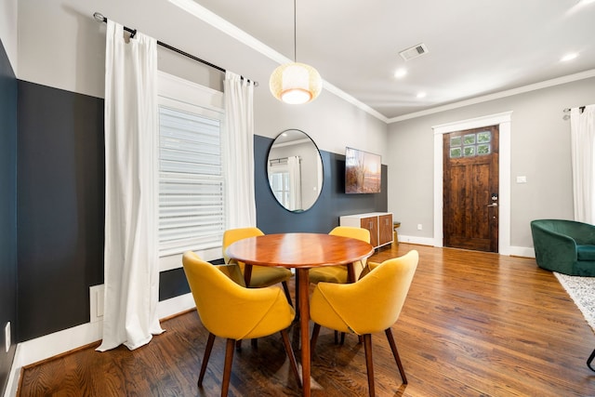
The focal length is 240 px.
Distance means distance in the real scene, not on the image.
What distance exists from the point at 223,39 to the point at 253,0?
53 centimetres

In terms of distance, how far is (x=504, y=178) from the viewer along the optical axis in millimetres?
4320

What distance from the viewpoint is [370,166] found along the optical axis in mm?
4668

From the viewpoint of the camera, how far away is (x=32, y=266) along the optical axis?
61.1 inches

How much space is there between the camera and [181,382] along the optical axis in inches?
55.6

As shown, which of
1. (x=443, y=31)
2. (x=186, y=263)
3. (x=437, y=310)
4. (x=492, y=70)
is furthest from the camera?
(x=492, y=70)

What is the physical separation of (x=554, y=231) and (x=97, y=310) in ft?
19.0

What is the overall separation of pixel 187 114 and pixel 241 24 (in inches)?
47.3

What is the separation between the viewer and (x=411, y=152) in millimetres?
5457

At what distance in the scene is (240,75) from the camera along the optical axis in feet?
8.73

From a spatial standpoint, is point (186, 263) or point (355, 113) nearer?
point (186, 263)

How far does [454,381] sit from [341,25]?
3.25 meters

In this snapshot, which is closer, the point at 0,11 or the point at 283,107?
the point at 0,11

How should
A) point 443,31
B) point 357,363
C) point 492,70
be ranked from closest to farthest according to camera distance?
1. point 357,363
2. point 443,31
3. point 492,70

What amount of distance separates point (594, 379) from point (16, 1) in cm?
425

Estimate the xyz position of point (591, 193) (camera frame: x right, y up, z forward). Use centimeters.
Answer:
(433, 7, 347)

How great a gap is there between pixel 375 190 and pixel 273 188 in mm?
2578

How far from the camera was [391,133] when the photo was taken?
5.79 metres

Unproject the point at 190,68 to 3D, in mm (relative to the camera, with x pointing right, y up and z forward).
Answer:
(-1053, 1276, 2316)

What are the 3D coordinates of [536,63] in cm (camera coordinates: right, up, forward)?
(342, 192, 337)

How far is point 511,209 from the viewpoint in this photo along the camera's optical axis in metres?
4.27

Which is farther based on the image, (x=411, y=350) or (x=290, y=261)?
(x=411, y=350)

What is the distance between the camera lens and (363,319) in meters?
1.20
